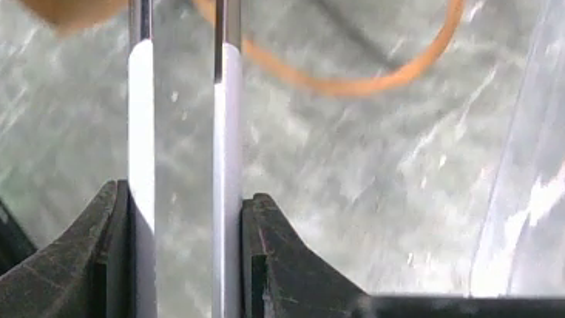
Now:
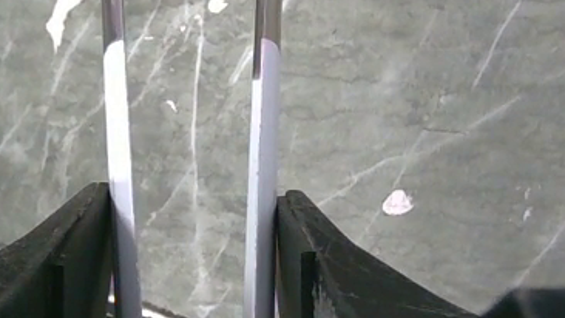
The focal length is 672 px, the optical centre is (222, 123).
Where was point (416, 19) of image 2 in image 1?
out of view
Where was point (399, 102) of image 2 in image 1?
out of view
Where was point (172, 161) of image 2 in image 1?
out of view
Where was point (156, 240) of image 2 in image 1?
out of view
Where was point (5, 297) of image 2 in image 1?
on the gripper
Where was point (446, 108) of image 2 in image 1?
out of view
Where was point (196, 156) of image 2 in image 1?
out of view
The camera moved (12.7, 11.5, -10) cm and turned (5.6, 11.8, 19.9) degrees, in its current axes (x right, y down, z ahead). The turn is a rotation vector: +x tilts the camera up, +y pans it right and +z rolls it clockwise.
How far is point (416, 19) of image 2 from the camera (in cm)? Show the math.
Match in image 1: out of view, so can't triangulate
Estimated depth ≈ 23.7 cm
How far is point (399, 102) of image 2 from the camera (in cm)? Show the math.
Match in image 1: out of view, so can't triangulate
Estimated depth ≈ 24.1 cm
